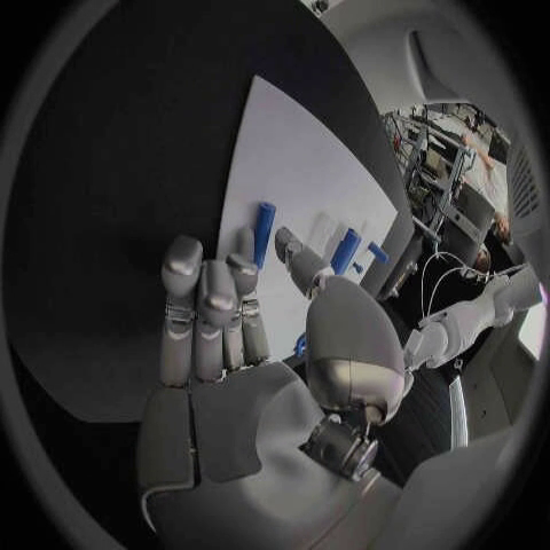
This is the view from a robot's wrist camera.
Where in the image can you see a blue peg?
264,233
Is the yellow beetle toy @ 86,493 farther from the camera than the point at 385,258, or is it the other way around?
not in the image
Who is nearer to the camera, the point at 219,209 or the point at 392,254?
the point at 219,209
